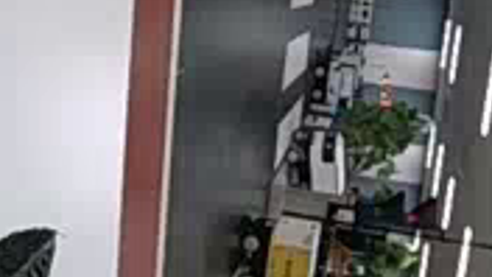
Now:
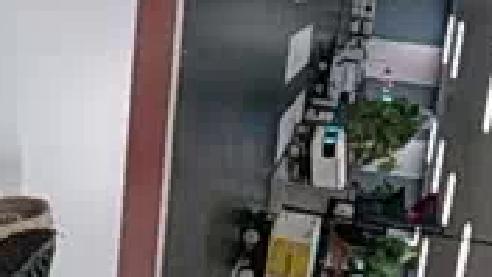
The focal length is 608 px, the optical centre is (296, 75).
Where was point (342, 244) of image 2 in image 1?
[342, 250]
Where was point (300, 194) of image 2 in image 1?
[299, 199]
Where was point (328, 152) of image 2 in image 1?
[327, 158]
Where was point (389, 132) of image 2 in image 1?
[388, 138]
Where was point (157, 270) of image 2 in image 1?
[157, 276]
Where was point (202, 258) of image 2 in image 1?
[202, 266]
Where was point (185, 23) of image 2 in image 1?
[182, 30]
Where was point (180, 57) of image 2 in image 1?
[177, 64]
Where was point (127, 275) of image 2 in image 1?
out of view
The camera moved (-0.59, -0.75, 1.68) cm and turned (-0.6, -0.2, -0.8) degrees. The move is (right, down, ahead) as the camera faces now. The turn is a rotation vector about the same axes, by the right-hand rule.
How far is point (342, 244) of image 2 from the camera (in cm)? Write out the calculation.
In image 1: (342, 250)
Lens distortion: small
Corrected for the turn = (342, 250) rotated by (0.6, 0.2, 0.8) degrees = (342, 244)
Shift in x = 342 - 342 = 0 px, too small to triangulate
Estimated depth ≈ 1272.9 cm
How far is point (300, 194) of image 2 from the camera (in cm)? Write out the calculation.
In image 1: (299, 199)
Lens distortion: small
Corrected for the turn = (299, 199) rotated by (0.6, 0.2, 0.8) degrees = (299, 192)
Shift in y = 192 - 194 = -2 px, too small to triangulate
Estimated depth ≈ 694.5 cm
